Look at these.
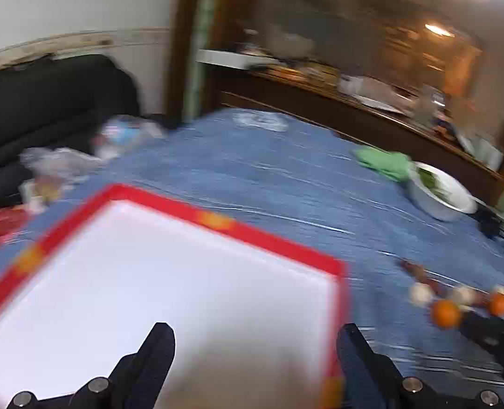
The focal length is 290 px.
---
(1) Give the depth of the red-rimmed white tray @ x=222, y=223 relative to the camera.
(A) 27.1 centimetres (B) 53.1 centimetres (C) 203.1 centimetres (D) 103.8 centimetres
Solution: A
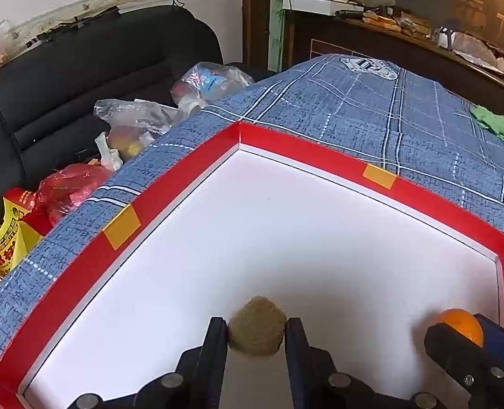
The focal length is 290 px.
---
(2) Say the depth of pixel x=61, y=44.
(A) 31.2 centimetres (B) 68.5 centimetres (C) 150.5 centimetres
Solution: B
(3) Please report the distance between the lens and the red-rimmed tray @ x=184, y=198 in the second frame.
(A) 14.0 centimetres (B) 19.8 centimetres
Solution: B
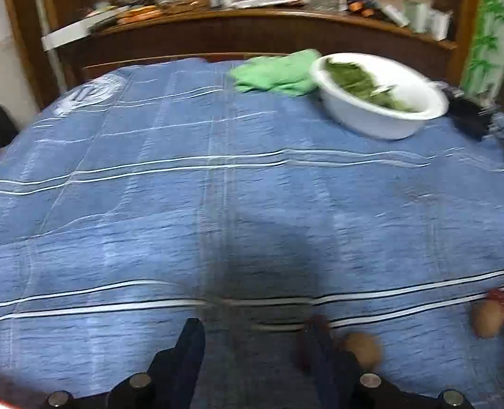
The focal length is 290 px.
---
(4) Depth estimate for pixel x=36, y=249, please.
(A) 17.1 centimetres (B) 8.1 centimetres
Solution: A
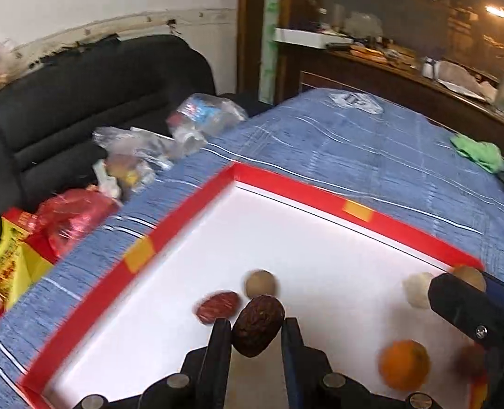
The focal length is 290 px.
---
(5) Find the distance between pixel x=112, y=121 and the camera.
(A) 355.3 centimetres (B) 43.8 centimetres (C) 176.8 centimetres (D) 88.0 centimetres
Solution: D
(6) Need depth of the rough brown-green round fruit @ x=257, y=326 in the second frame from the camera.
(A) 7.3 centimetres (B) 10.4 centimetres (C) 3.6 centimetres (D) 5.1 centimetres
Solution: B
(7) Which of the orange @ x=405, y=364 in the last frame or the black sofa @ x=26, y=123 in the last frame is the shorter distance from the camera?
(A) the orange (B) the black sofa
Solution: A
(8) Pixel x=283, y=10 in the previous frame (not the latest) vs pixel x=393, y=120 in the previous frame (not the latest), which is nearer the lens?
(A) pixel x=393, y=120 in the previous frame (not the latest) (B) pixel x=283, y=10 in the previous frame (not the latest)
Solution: A
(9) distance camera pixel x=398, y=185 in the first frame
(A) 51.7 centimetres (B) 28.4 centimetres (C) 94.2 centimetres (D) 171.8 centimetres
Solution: A
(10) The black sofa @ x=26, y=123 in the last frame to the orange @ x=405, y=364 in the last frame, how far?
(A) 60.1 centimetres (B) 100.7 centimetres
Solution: B
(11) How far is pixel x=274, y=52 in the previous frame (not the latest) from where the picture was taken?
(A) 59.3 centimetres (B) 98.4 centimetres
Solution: A
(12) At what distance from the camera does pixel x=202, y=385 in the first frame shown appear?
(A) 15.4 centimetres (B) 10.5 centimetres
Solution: A
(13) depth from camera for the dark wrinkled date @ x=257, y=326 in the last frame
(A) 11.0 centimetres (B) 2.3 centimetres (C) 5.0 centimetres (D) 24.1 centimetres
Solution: A
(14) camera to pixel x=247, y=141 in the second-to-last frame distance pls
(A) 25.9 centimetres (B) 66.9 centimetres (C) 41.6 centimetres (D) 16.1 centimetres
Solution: A
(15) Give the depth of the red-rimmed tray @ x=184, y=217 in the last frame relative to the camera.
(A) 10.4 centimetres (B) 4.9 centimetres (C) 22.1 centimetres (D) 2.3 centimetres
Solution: C
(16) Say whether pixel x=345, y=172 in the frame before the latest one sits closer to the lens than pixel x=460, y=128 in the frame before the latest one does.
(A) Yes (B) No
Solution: A
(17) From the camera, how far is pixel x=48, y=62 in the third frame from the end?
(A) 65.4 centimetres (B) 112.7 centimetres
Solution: A
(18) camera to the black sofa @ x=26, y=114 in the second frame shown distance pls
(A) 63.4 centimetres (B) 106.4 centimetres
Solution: A
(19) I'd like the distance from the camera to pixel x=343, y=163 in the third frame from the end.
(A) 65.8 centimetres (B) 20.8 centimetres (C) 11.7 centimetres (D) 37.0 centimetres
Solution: B
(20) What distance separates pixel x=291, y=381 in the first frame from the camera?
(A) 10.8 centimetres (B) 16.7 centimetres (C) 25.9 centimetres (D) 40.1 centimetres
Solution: B
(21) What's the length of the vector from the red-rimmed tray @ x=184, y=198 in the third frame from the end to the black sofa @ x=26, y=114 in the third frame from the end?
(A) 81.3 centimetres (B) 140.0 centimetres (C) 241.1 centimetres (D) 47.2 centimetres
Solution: A
